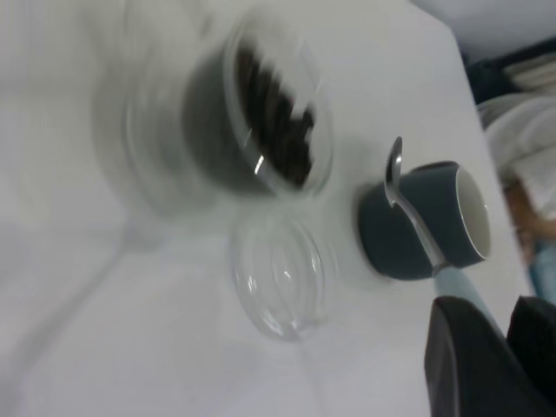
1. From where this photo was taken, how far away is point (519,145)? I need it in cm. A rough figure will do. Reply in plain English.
Relative to the camera, point (519,145) sits at a depth of 117 cm.
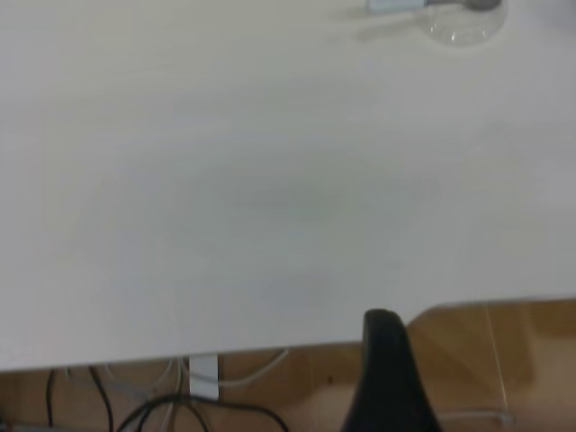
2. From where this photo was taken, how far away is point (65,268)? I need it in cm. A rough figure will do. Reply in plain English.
Relative to the camera, point (65,268) sits at a depth of 48 cm.
